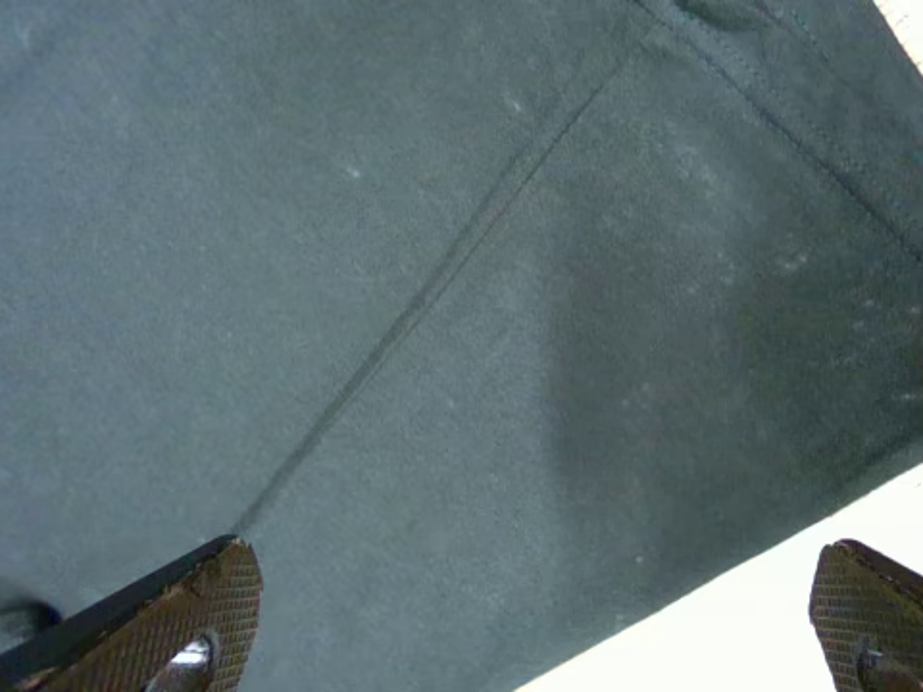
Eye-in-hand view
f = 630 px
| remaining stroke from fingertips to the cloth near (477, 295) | 12.4 cm |
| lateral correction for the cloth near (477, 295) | left |
